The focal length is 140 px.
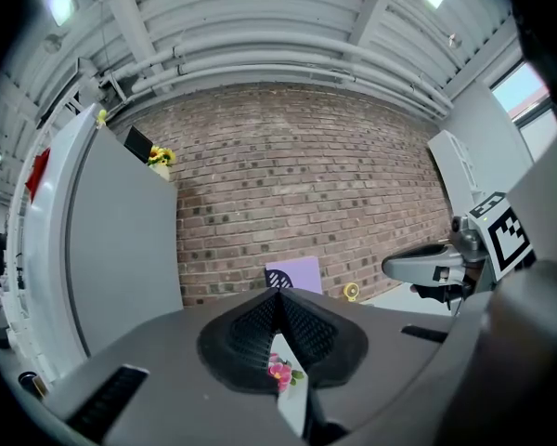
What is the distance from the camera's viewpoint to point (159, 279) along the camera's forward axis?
0.438 m

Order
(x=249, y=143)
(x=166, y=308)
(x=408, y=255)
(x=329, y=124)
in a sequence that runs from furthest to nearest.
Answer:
1. (x=329, y=124)
2. (x=249, y=143)
3. (x=166, y=308)
4. (x=408, y=255)

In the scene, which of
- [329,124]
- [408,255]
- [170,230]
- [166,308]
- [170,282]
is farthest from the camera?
[329,124]

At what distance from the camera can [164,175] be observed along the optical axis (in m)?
0.547

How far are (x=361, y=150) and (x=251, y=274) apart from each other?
1124 mm

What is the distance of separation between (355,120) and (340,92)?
44.1cm

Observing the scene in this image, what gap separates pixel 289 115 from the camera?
2.899 feet

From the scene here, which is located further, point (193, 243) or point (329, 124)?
point (329, 124)

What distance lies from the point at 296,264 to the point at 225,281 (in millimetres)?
372

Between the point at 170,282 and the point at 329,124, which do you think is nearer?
the point at 170,282

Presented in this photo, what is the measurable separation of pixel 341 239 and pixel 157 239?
894 mm

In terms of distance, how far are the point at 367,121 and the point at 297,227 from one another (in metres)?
1.204

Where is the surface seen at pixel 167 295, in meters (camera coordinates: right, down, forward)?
(-0.464, 0.308, 0.464)

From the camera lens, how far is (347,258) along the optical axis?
2.415ft

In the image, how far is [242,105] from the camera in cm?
87.3

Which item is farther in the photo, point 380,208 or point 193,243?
point 380,208

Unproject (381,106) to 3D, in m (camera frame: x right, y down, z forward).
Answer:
(1.153, -1.310, 1.064)

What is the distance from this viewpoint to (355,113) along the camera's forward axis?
969 millimetres

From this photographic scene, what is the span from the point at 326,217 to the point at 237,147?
697 millimetres

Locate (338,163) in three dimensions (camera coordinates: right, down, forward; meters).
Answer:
(0.397, -0.391, 0.840)

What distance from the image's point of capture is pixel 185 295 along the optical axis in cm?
63.0

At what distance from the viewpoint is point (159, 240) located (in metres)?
0.480

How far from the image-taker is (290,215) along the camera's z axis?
2.463 feet
